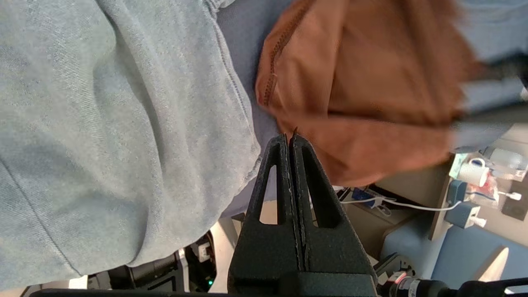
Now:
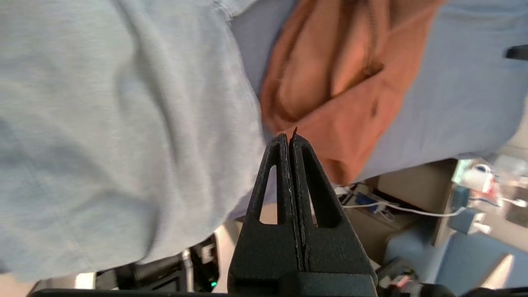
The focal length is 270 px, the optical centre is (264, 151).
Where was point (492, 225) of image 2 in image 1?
[488, 218]
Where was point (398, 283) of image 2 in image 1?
[396, 279]
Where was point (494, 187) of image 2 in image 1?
[490, 180]
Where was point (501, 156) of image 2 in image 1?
[497, 150]
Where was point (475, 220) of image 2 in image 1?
[471, 214]
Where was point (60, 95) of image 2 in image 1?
[34, 92]
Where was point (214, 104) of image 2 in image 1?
[203, 100]
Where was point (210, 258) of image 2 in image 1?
[206, 257]
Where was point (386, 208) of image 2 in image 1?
[383, 203]
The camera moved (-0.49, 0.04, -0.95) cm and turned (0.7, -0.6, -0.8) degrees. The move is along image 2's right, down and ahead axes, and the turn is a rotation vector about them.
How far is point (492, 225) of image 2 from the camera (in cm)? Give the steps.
Same point in image 1: (488, 218)
Lens distortion: small
Without the rotation = (488, 218) rotated by (-0.7, 0.6, 0.8) degrees = (493, 225)
Shift in x = 493 − 492 = 1 px, too small to triangulate
Depth ≈ 121.8 cm
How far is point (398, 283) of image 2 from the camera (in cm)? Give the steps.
Same point in image 1: (396, 279)
Lens distortion: small
Without the rotation = (396, 279) rotated by (-0.7, 0.6, 0.8) degrees = (398, 286)
Shift in y = 286 − 283 = 3 px, too small to triangulate
Depth ≈ 50.4 cm
